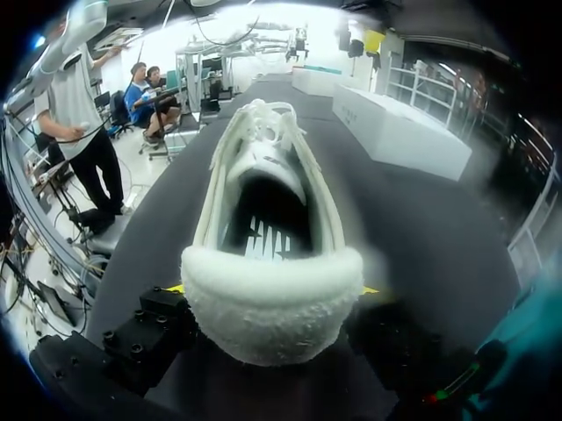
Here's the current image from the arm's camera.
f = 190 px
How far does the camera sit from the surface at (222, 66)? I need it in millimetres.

Depth: 2525 mm.

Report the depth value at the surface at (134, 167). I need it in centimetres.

Roughly 175.4 cm.

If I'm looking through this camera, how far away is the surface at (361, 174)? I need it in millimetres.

264 mm or so.

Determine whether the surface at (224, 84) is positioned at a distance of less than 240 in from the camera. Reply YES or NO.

YES.

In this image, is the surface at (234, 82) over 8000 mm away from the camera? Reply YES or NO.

NO.

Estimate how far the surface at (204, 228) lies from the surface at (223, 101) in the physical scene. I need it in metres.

Around 3.293 m, point to point.

